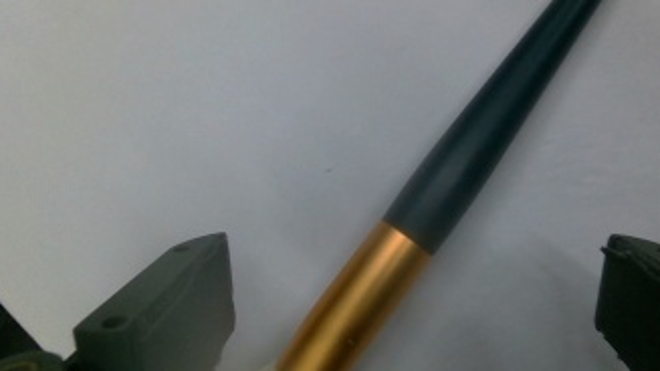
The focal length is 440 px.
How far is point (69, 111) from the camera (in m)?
0.144
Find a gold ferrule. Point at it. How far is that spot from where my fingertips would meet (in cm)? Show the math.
Where the fingertips would meet: at (409, 250), depth ≈ 11.2 cm
Gold ferrule: at (356, 305), depth ≈ 11.0 cm
Ahead = object depth − fingertip depth = 11.0 − 11.2 = -0.2 cm
Right of the fingertips ≈ -1.3 cm
Down from the fingertips ≈ 1.4 cm
Total distance = √(ahead² + right² + down²) = √((-0.2)² + (-1.3)² + 1.4²) = 1.9 cm
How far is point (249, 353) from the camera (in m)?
0.132
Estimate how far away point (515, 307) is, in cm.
12.0
